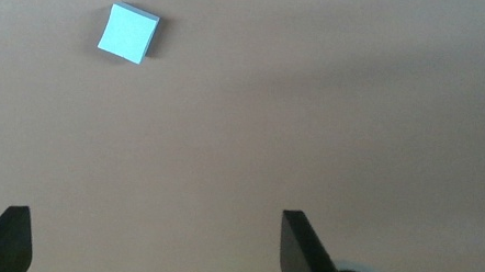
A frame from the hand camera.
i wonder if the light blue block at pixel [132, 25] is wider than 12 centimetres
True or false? false
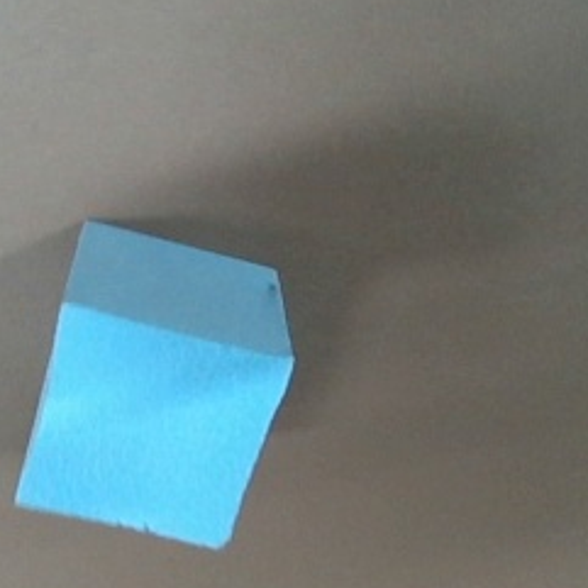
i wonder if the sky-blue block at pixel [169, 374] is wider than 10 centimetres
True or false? false
